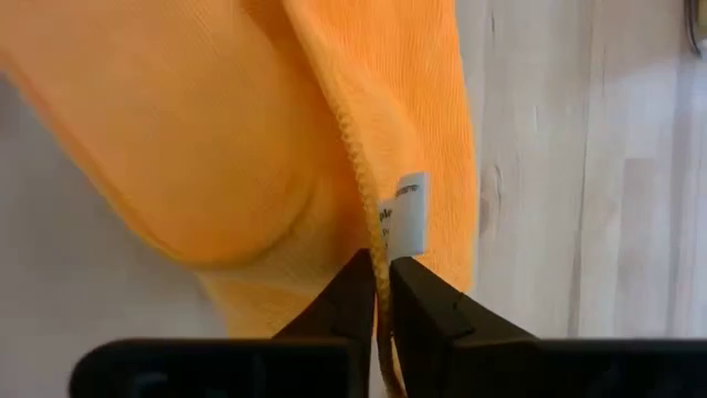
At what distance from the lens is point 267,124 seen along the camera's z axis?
0.428 ft

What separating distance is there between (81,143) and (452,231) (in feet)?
0.495

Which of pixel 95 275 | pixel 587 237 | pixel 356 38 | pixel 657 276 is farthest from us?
pixel 657 276

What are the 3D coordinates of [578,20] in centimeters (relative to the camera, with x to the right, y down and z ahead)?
(13.7, -10.9, 21.5)

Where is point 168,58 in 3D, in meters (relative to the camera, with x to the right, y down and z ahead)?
(-0.060, -0.047, 0.116)

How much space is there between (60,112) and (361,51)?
0.104 m

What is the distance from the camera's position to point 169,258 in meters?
0.124

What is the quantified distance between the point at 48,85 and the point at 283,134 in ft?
0.232

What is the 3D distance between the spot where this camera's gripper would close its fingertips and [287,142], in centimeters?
5.8

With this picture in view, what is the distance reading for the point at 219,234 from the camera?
129 mm

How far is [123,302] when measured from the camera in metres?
0.119

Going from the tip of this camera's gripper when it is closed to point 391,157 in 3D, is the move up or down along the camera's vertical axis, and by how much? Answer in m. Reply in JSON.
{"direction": "up", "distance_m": 0.035}

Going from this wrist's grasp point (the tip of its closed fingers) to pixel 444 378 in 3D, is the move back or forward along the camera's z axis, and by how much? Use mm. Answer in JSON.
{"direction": "back", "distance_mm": 46}

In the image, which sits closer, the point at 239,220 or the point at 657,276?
the point at 239,220

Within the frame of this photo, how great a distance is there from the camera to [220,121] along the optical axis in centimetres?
12.5

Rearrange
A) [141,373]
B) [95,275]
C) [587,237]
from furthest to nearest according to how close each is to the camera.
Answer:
1. [587,237]
2. [95,275]
3. [141,373]

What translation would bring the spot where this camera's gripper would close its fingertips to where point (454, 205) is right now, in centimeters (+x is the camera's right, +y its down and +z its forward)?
(3.9, -1.7, 6.5)

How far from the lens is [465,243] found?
0.184m

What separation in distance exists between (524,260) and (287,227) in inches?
5.84

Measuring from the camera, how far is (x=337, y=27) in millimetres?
138

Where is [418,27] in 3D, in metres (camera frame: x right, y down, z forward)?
(0.030, -0.077, 0.159)

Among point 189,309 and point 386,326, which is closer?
point 386,326

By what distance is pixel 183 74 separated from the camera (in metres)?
0.119

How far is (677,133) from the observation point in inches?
11.09

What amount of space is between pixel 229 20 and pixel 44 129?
66 millimetres

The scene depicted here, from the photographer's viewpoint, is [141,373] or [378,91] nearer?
[141,373]

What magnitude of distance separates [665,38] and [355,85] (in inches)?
10.73
